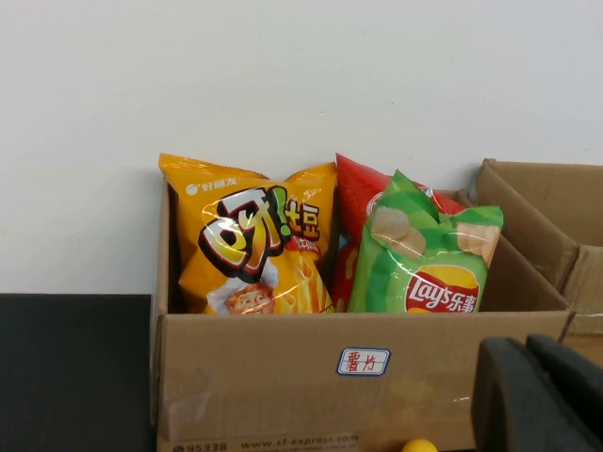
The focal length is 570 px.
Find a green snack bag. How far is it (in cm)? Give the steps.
Position in the image: (424, 259)
Endpoints: (361, 238), (486, 274)
Size in the image = sqrt((486 - 361)^2 + (274 - 238)^2) = 130 px
Real size: about 11.0 cm
Depth = focal length * real size / size in the image = 570 * 11.0 / 130 = 48.2 cm
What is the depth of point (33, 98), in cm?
51.7
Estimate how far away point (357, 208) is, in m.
0.543
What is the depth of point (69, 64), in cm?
50.6
